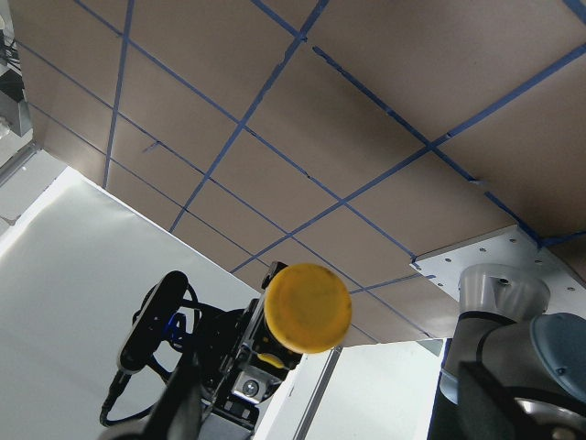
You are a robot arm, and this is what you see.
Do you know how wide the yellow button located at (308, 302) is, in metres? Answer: The estimated width of the yellow button located at (308, 302) is 0.035 m.
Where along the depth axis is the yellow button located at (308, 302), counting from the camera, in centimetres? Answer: The distance from the camera to the yellow button located at (308, 302) is 16.4 cm.
